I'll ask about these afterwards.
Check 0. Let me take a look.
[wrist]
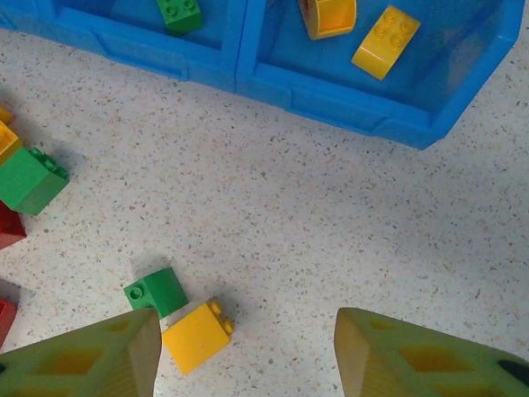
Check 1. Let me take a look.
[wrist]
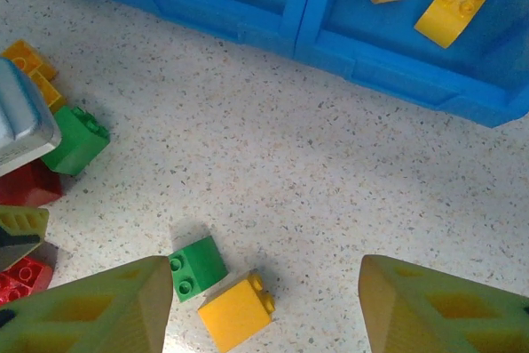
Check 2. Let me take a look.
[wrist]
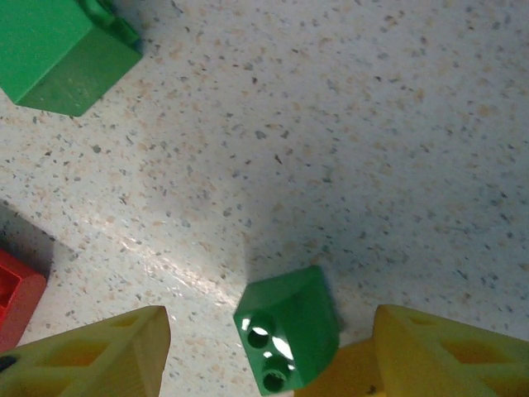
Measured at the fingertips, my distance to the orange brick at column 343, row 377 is 5.8 cm.
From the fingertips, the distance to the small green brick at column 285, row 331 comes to 1.6 cm.
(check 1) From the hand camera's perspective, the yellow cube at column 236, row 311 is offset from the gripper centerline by 12.3 cm down.
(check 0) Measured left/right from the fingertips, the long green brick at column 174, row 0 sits 6.1 cm to the left.
